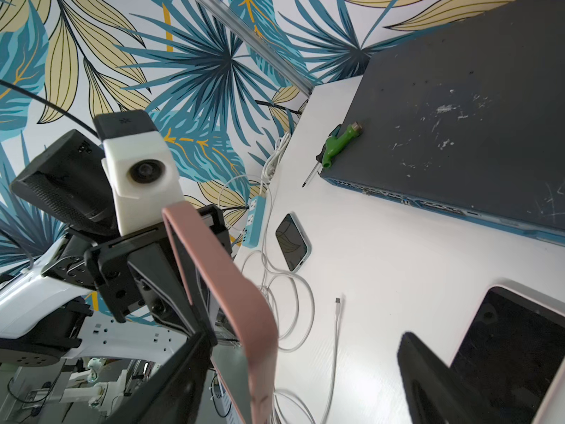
**Compared with the jaws, is the screwdriver on the left or the right?**
right

**From the tips of the fingers, how far forward along the approach axis is the screwdriver? [cm] Number only.**
43.5

